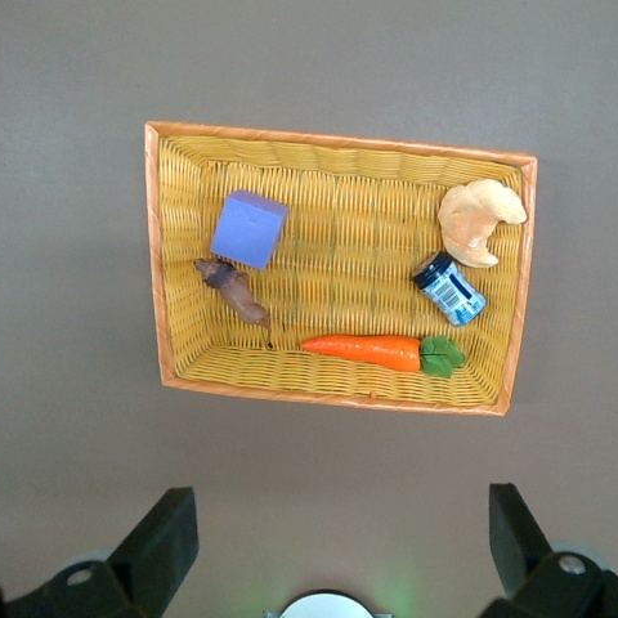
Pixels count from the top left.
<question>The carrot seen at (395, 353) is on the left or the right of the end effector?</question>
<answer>I'd say right.</answer>
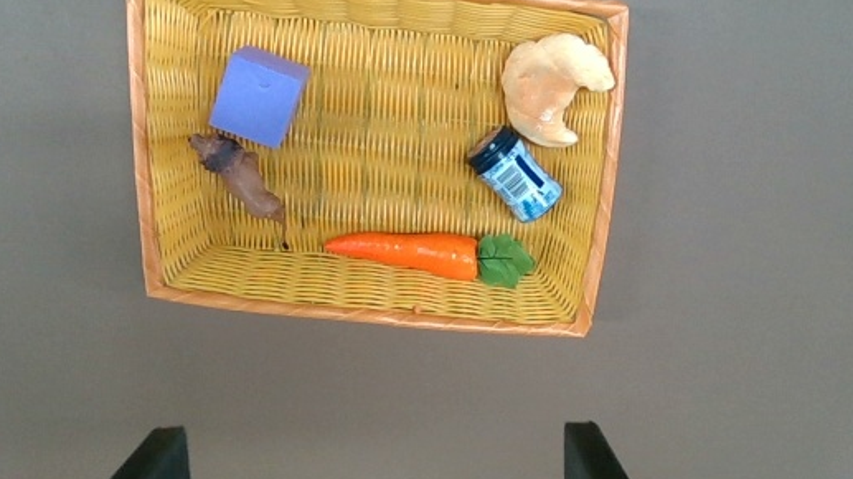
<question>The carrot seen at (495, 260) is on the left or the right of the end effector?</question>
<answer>I'd say right.</answer>
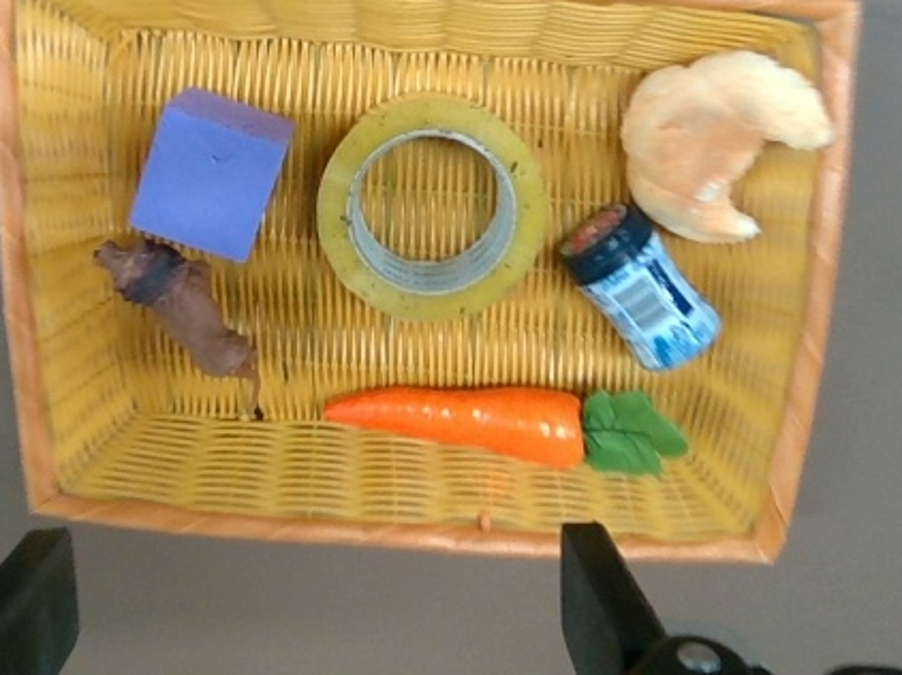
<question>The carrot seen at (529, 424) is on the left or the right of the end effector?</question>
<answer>I'd say right.</answer>
